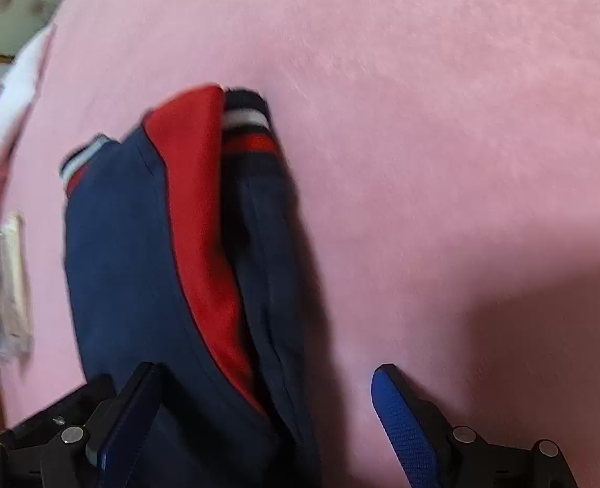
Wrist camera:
> Which lies at the greater depth: the surface at x=239, y=119 or the surface at x=233, y=373?
surface at x=239, y=119
> Which is further into the scene, the surface at x=226, y=236 or the surface at x=388, y=379?
surface at x=226, y=236
> Guess how far the surface at x=446, y=405 is from the lens. In mm, please.
97
> Distance of the surface at x=211, y=236 from camera < 260 millimetres? Yes or no?
yes
> What is the distance between the camera and the surface at x=278, y=128, in mm?
145
> What is the true 3D distance from the surface at x=211, y=236 to the surface at x=446, y=405, in mm?
109
> How far would I have to move to get from the surface at x=226, y=236 to the surface at x=239, y=119 in a straight line, in mm?
55
